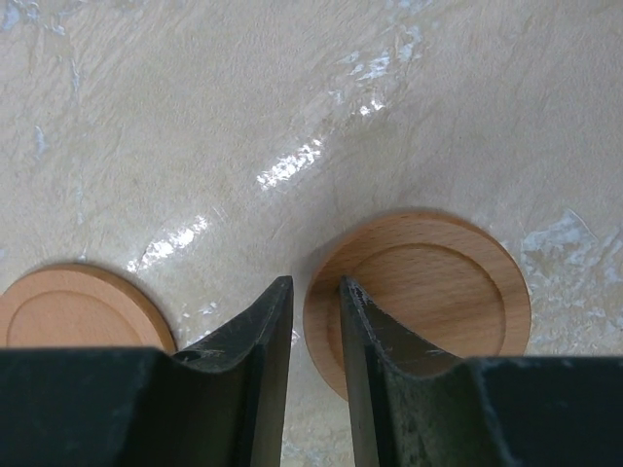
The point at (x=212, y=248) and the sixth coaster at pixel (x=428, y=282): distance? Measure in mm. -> 89 millimetres
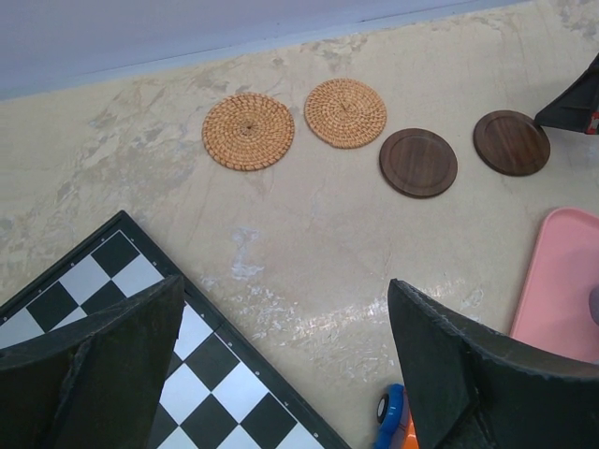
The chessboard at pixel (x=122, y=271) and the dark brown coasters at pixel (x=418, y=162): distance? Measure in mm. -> 334 millimetres
